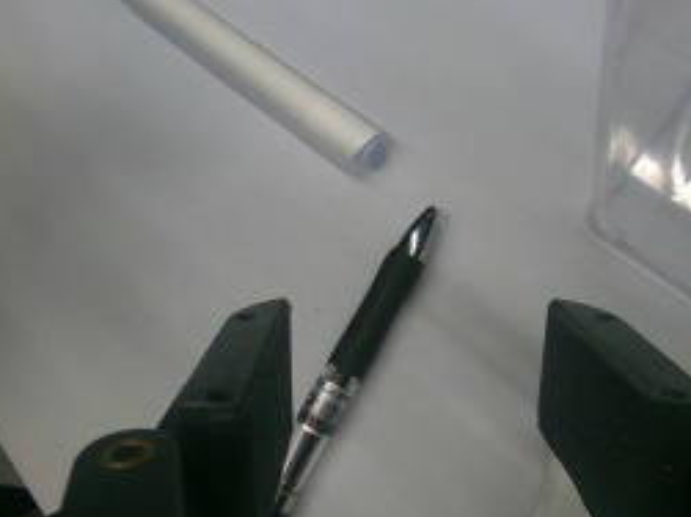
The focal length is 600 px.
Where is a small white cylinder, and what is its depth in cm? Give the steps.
Pixel: (290, 97)
Endpoints: (236, 89), (263, 51)
Size in pixels = sqrt((263 - 236)^2 + (89 - 51)^2) = 47 px
Real size: about 1.7 cm
Depth = focal length * real size / size in pixels = 600 * 1.7 / 47 = 21.7 cm
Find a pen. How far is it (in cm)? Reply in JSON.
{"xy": [351, 361], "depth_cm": 16.9}
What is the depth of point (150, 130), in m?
0.225
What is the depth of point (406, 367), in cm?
17.4
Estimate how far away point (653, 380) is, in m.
0.065
